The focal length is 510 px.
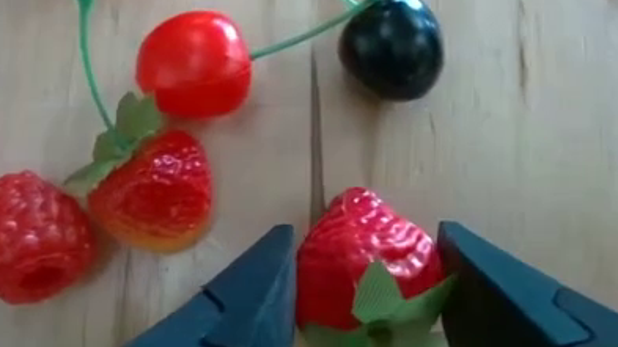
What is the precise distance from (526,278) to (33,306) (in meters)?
0.101

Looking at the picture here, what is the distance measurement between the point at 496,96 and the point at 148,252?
9.3 cm

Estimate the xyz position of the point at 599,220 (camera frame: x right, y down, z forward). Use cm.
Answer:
(7.3, 1.2, 12.6)

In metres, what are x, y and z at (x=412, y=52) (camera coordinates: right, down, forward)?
(0.023, -0.027, 0.112)

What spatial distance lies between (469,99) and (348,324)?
67mm

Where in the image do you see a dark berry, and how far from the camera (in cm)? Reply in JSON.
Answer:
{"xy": [389, 43], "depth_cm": 11.2}

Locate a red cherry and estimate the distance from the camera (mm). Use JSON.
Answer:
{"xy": [192, 63], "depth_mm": 106}

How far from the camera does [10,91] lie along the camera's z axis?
0.122m

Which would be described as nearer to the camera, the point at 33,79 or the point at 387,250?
the point at 387,250

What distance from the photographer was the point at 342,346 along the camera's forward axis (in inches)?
3.86

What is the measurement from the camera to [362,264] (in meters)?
0.098

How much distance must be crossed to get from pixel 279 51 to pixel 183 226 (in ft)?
0.156

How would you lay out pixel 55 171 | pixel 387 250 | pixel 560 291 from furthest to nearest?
1. pixel 55 171
2. pixel 387 250
3. pixel 560 291

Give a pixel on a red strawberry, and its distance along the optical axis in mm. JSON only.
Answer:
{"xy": [367, 255], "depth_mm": 98}

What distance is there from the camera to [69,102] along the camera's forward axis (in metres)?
0.122

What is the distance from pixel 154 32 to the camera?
10.8cm

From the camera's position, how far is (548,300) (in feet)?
0.228

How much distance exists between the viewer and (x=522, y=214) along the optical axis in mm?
125

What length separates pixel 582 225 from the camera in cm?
12.6

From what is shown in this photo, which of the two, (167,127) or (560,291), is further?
(167,127)
